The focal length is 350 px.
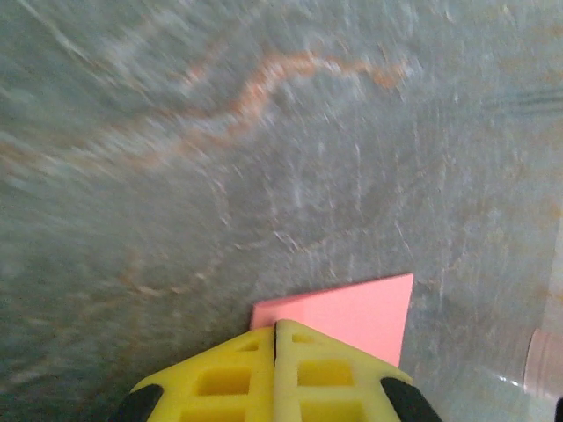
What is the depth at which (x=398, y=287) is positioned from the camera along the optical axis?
15.0 centimetres

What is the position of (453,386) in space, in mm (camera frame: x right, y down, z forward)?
(118, 117, 230)

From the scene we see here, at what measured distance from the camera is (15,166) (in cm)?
5.2

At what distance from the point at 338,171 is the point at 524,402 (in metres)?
0.590

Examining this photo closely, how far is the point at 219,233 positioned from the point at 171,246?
1.2 centimetres

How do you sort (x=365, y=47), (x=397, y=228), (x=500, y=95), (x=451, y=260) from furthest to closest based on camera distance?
(x=500, y=95) > (x=451, y=260) > (x=397, y=228) > (x=365, y=47)

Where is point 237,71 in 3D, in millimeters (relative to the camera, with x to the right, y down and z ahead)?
(-9, -32, 78)

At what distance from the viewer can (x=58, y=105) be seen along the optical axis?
0.055 meters

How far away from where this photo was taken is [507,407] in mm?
395

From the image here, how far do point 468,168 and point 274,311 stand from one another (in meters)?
0.162

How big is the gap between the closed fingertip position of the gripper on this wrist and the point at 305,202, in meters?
0.039

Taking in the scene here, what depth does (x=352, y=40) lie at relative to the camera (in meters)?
0.107

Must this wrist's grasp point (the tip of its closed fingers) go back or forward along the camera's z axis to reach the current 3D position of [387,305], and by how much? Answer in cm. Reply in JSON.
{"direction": "forward", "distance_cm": 5.1}

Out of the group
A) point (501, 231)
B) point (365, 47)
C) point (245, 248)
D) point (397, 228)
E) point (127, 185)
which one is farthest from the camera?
point (501, 231)

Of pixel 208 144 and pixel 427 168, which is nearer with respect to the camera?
pixel 208 144

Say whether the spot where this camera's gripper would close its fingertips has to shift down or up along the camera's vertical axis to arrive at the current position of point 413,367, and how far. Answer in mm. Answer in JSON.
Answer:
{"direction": "down", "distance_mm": 44}

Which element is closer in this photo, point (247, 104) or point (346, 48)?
point (247, 104)

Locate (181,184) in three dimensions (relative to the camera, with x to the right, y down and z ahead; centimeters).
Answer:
(-2.0, -0.6, 7.2)

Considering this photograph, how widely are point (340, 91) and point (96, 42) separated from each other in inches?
2.76

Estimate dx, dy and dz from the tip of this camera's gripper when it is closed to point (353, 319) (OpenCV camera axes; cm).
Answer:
(2.6, 0.4, 3.2)

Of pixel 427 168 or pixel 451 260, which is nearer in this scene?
pixel 427 168

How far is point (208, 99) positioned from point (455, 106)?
0.149 m

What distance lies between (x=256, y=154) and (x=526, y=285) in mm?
435

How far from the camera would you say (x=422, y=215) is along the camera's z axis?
0.526 ft

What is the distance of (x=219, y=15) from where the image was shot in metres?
0.073

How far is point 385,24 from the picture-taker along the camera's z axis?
0.120 meters

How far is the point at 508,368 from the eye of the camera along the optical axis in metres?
0.371
